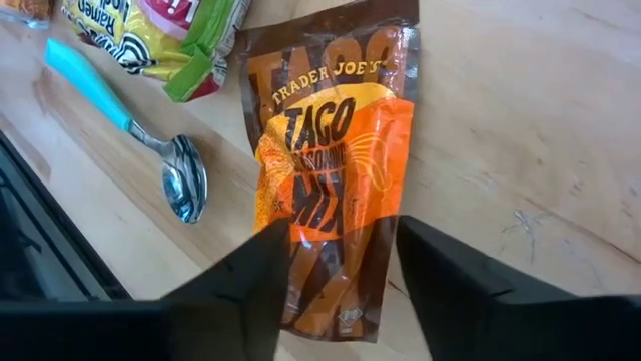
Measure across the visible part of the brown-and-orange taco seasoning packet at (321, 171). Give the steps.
Physical span ≈ 5.1 cm
Edge pixels: (259, 171), (405, 171)
Span in pixels = 405 - 259 = 146 px
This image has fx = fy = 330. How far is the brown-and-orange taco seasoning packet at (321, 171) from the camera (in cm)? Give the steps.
Depth = focal length * physical span / span in pixels = 330 * 5.1 / 146 = 11.5 cm
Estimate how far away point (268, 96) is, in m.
0.121
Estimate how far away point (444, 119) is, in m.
0.113
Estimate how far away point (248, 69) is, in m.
0.131
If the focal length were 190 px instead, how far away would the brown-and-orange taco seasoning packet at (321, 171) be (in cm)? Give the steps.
Depth = focal length * physical span / span in pixels = 190 * 5.1 / 146 = 6.6 cm
